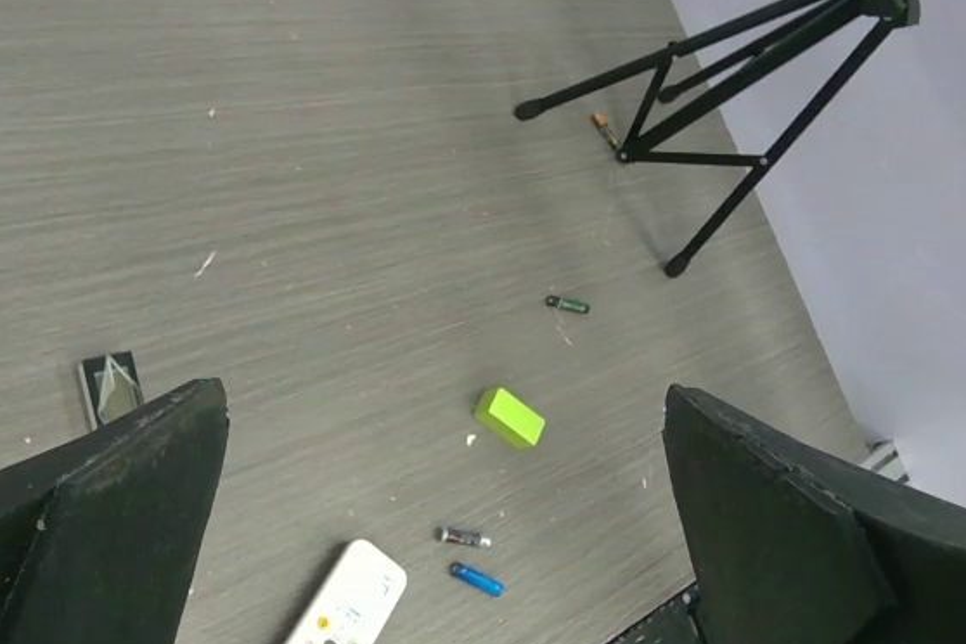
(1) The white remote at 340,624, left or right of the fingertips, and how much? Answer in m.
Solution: Roughly 0.070 m left for the white remote at 340,624.
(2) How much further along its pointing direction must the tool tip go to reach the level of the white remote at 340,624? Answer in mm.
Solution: Looks like 65 mm.
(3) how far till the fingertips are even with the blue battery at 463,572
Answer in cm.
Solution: 11.7 cm more.
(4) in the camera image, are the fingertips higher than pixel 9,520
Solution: Yes.
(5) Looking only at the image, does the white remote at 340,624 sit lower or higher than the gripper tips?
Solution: In the image, the white remote at 340,624 appears lower than the gripper tips.
